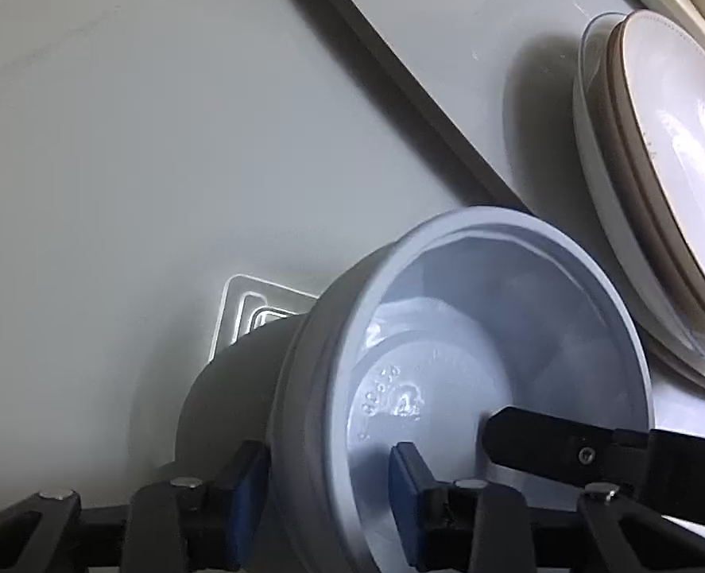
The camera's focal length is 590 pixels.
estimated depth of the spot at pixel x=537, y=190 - 24.6 cm
